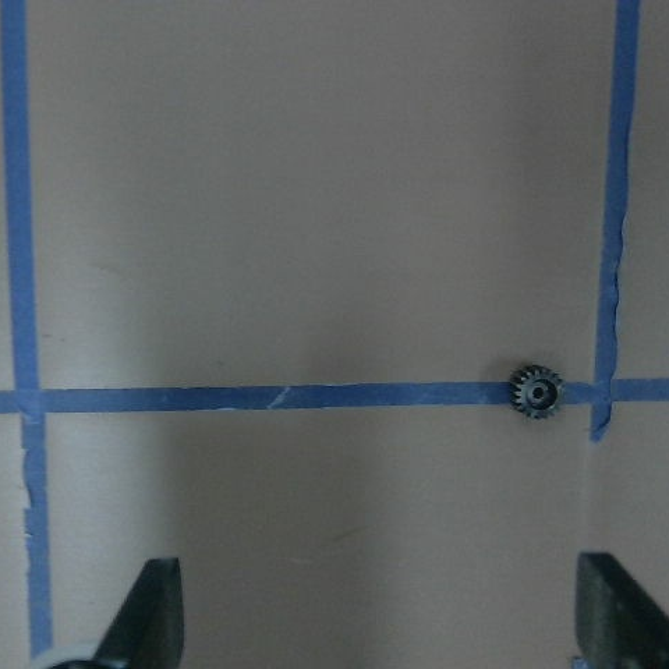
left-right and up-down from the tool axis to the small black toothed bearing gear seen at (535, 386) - 7.7 centimetres to the right; 2.3 centimetres up.
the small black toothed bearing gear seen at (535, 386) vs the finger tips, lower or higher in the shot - Higher.
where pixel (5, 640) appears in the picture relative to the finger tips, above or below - Below.
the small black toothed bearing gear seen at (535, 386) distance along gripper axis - 11.9 centimetres.
